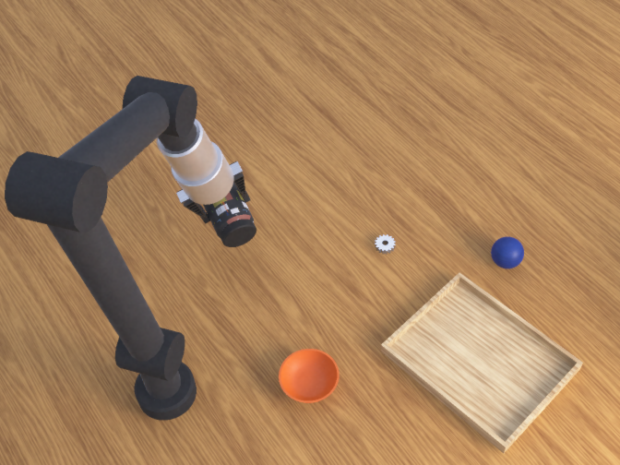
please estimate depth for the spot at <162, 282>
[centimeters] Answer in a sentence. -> The z-distance from the camera to the spot at <162, 282> is 138 cm.
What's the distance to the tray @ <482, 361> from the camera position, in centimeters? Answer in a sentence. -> The tray @ <482, 361> lies at roughly 127 cm from the camera.
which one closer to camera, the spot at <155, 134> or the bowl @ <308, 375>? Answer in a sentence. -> Of the spot at <155, 134> and the bowl @ <308, 375>, the shallower in depth is the spot at <155, 134>.
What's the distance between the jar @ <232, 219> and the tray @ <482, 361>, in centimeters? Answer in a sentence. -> The direct distance between the jar @ <232, 219> and the tray @ <482, 361> works out to 44 cm.
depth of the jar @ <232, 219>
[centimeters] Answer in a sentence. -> The jar @ <232, 219> is at a depth of 129 cm.
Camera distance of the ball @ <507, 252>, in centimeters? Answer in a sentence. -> The ball @ <507, 252> lies at roughly 133 cm from the camera.
